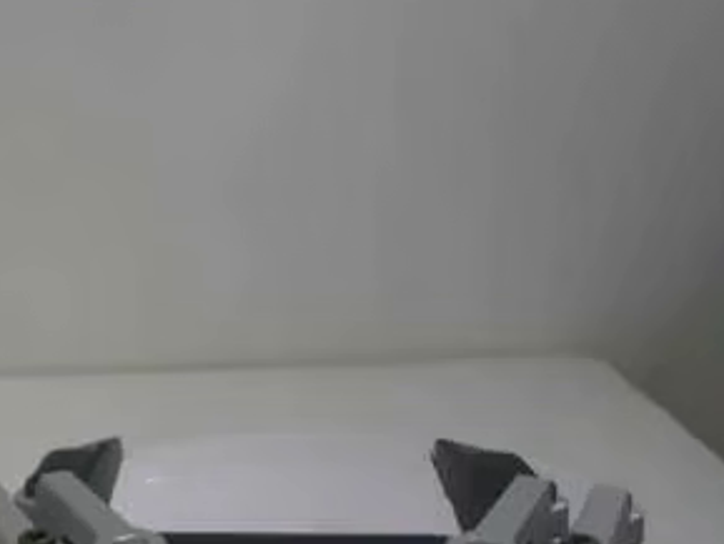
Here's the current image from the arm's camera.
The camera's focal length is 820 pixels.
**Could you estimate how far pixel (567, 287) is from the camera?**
about 66.8 centimetres

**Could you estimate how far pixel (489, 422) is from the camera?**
about 54.9 centimetres

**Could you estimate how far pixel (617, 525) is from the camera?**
about 16.8 centimetres

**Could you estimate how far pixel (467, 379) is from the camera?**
about 62.5 centimetres

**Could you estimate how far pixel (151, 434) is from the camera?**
about 52.6 centimetres

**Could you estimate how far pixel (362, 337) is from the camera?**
about 65.6 centimetres

